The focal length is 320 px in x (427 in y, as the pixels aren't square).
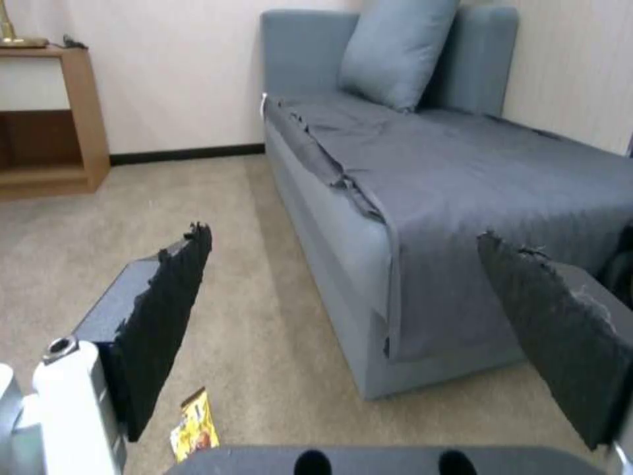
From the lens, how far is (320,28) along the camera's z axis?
1.65 meters

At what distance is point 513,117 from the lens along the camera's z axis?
1148mm

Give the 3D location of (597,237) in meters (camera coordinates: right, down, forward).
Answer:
(0.534, -0.001, 0.603)

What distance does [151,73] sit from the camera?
1635mm

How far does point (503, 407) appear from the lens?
0.65m

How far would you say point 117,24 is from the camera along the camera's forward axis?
1.54 meters

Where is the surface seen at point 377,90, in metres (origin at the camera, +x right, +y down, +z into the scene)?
(0.248, -0.450, 1.299)

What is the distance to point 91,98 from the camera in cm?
150.2

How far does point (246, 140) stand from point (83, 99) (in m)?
0.78

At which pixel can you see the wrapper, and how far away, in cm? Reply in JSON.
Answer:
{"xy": [194, 425], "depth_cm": 58.5}

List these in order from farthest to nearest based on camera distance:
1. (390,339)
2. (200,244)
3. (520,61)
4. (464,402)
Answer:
(520,61) → (464,402) → (390,339) → (200,244)

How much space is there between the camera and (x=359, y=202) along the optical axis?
0.57 meters

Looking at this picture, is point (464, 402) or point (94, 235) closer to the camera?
point (464, 402)

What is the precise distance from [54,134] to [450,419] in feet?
6.18

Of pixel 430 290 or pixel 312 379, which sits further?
pixel 312 379

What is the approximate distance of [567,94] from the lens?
3.162ft

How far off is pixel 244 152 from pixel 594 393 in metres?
1.92

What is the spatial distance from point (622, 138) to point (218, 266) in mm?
1155
